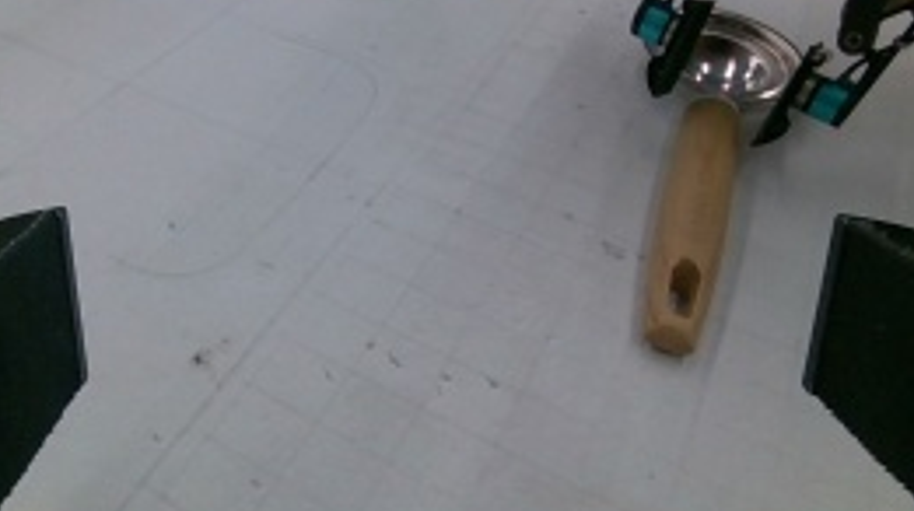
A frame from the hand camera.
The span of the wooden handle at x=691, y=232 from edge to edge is 0.02 m.
